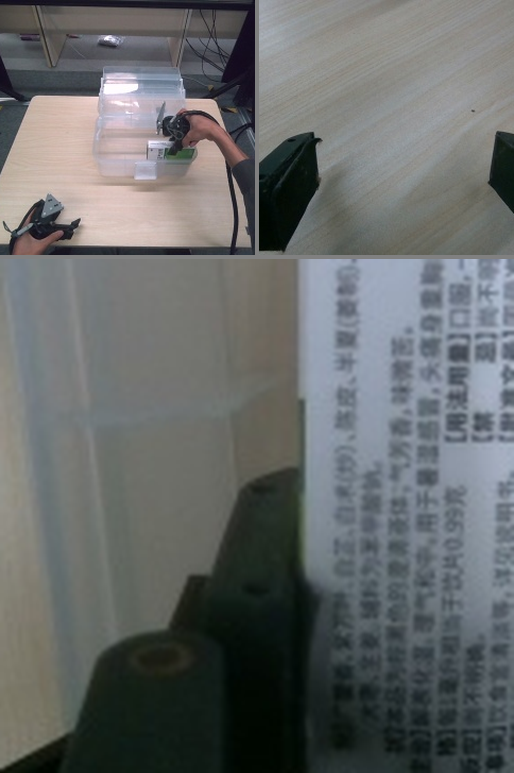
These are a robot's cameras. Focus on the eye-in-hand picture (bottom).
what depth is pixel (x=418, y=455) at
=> About 7.6 centimetres
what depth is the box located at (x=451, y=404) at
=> About 7.5 centimetres
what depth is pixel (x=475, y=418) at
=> About 7.6 centimetres
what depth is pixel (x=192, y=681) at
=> About 6.9 centimetres
